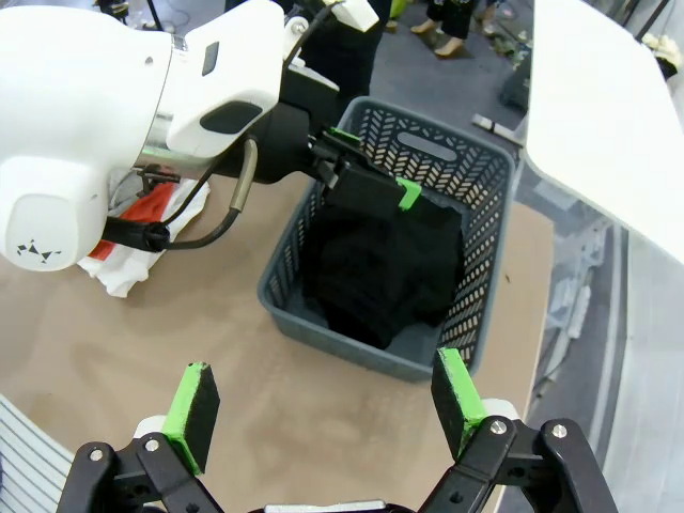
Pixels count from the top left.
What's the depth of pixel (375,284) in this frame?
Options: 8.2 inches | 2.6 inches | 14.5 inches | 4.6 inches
14.5 inches
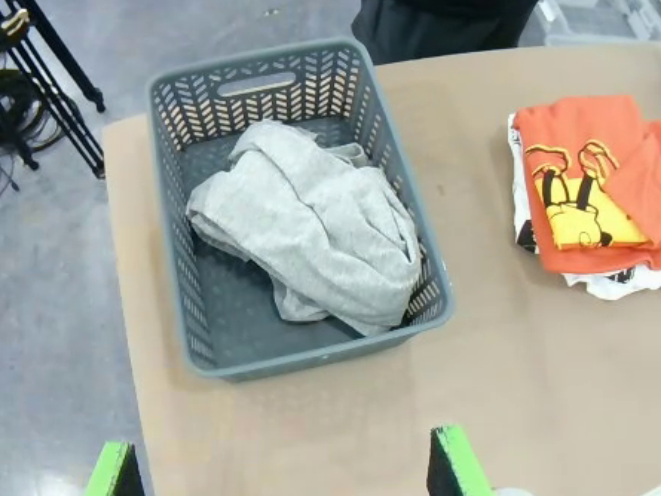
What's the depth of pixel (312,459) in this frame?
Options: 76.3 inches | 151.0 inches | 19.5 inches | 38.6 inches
19.5 inches
